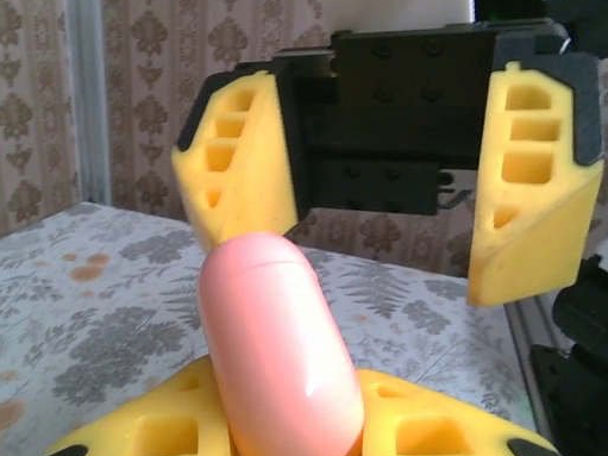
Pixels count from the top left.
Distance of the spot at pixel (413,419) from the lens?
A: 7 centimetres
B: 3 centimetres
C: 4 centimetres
A
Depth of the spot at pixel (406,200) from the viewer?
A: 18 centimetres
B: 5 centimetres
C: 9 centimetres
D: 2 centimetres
A
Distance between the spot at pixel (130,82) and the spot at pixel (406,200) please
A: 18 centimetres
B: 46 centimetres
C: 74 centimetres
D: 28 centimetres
C
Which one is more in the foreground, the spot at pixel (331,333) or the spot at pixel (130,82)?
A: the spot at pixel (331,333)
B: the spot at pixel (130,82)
A
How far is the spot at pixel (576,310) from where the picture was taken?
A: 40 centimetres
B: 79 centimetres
A
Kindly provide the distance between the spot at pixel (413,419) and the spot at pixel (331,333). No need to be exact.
2 centimetres
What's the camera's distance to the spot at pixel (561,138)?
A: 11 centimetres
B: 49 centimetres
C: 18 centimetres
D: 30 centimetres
A
